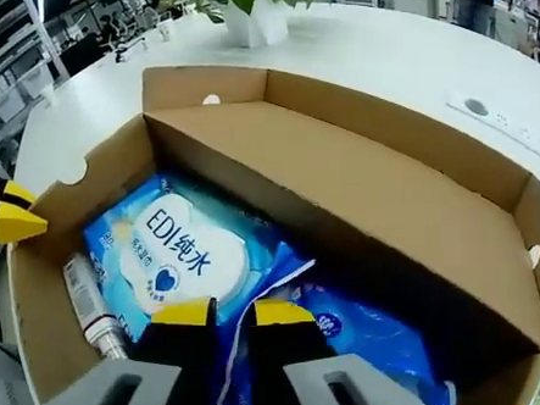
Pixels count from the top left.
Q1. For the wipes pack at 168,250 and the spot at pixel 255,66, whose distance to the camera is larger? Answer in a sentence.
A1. The farther one is the spot at pixel 255,66.

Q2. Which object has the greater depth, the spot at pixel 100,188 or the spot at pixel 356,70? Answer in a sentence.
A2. That would be the spot at pixel 356,70.

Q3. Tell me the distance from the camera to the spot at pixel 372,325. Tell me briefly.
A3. 9.6 cm from the camera.

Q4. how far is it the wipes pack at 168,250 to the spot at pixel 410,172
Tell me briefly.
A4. About 17.1 cm, straight-line.

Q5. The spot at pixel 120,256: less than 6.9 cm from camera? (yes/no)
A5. no

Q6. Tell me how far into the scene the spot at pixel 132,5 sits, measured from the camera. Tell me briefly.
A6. About 419.0 cm.

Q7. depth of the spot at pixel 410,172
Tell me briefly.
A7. Maybe 16.1 cm.

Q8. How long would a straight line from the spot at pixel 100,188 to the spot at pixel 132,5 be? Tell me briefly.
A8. Just about 694.9 cm.

